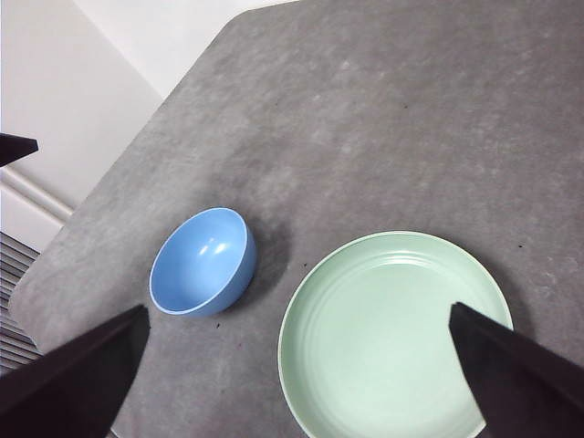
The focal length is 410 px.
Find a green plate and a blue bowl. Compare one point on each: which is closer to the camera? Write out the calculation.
Green plate: pixel (370, 367), depth ≈ 35.6 cm
Blue bowl: pixel (203, 266), depth ≈ 52.0 cm
Depths: 35.6 < 52.0
Closer: green plate
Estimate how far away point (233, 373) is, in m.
0.42
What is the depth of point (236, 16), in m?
0.96
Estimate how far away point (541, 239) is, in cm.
35.3
